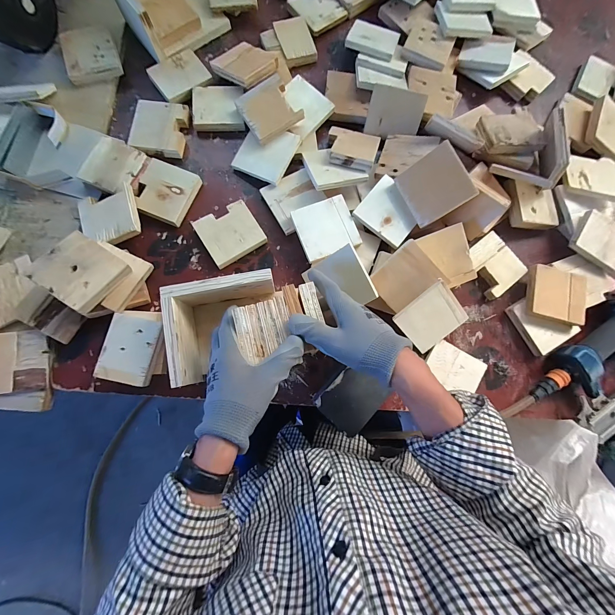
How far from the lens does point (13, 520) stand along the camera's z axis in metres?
0.873

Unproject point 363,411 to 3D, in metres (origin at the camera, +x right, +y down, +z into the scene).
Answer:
(0.080, 0.149, 0.408)

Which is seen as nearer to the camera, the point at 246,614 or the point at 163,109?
the point at 246,614

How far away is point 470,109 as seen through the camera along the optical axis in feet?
1.798

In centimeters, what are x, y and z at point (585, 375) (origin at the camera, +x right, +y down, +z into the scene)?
(43.0, 10.6, 44.2)

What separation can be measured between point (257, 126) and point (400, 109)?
0.239 m

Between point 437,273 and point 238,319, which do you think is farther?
point 437,273

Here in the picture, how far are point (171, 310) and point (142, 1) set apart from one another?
1.816ft

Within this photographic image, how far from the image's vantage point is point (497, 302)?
486mm

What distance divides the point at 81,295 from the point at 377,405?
430 mm

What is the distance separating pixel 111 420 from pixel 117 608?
0.961m

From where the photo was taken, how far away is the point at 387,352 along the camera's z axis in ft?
1.012

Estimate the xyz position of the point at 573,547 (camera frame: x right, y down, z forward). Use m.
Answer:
(0.231, 0.208, 0.248)

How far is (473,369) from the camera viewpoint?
456 millimetres

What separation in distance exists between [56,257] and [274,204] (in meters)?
0.316

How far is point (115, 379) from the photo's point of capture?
38.6 cm

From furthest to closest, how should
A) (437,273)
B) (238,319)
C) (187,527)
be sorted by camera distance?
(437,273) > (238,319) > (187,527)

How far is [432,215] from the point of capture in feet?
1.414

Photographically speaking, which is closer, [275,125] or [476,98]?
[275,125]

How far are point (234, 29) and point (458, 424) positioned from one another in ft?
2.464

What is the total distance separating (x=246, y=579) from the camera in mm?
245

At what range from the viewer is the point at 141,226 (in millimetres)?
454

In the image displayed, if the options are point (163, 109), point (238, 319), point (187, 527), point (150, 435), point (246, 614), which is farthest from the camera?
point (150, 435)
